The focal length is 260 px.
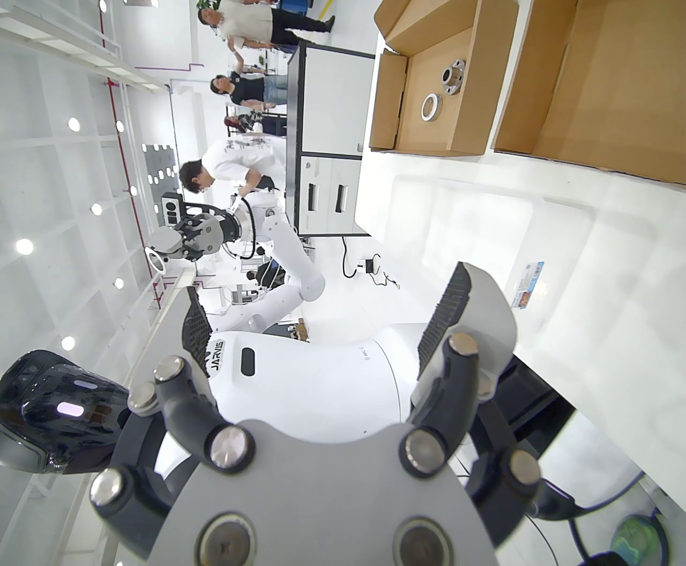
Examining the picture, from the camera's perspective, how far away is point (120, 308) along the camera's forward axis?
4.763 metres

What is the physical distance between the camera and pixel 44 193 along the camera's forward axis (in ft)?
10.288

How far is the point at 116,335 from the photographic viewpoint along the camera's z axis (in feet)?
14.782

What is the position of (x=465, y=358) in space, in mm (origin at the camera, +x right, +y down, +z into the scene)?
(39, 24, 71)

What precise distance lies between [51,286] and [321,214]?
417.8 cm

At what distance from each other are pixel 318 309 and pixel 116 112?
507.5 centimetres

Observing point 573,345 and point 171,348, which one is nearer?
point 171,348

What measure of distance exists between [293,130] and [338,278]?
7.472ft

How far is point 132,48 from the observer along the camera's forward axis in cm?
422.5

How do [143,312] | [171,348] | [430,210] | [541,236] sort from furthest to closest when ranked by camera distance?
[143,312] → [430,210] → [541,236] → [171,348]

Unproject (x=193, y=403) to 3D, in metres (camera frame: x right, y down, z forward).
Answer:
(-0.036, 0.034, 0.067)

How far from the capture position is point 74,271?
366.2 centimetres

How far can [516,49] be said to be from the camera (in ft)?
1.067

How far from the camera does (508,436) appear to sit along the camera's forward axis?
0.076 metres

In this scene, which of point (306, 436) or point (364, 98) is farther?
point (364, 98)

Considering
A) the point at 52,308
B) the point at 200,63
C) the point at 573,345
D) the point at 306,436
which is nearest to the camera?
the point at 573,345

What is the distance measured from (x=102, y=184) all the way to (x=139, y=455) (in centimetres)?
583.6

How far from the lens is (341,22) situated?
2474 millimetres

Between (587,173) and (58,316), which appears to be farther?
(58,316)

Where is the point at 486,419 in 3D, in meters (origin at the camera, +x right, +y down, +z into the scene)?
(0.051, 0.047, 0.079)

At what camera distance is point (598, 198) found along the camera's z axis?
0.256 meters

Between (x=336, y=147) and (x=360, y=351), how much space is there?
87.5 cm

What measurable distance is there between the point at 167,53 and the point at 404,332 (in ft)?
20.881
